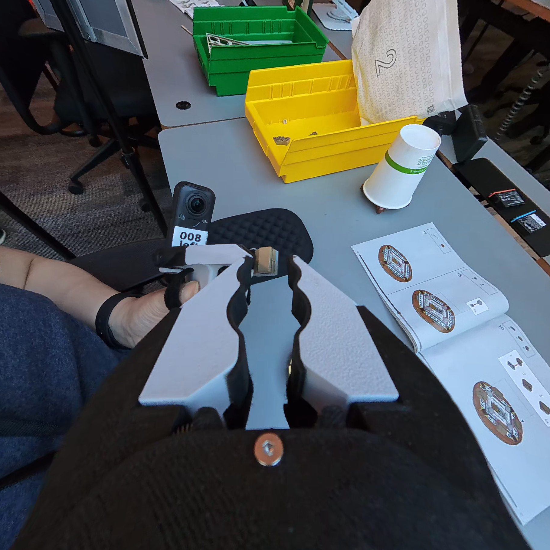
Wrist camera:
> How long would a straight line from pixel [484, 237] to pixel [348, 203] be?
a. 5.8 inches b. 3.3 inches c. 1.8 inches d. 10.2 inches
d.
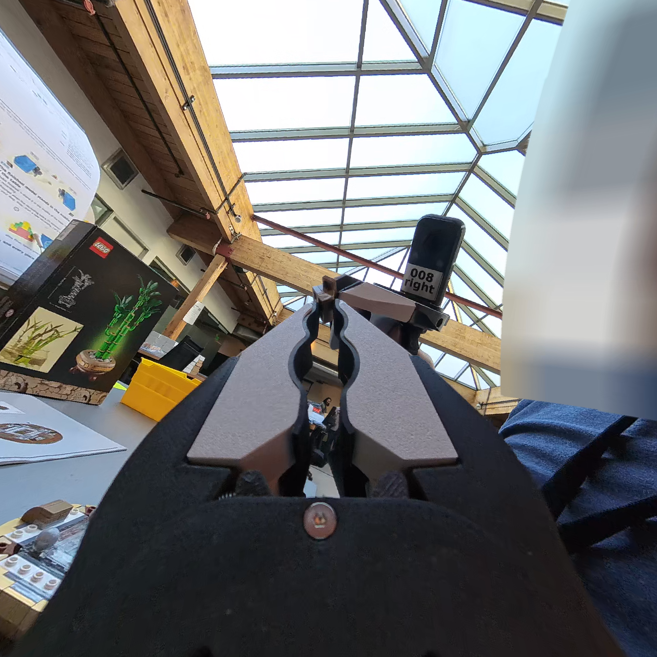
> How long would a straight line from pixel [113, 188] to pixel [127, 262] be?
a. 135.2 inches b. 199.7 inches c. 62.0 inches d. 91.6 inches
b.
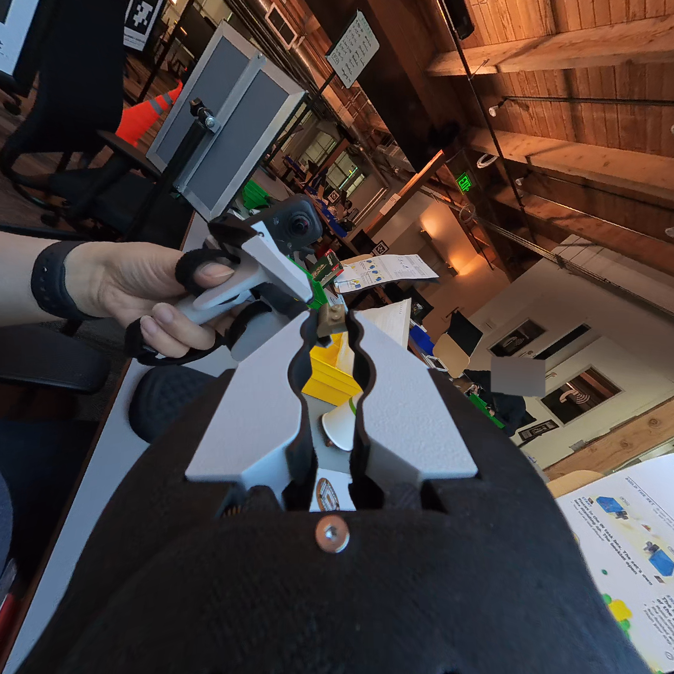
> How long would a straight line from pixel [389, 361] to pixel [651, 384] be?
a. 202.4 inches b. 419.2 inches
a.
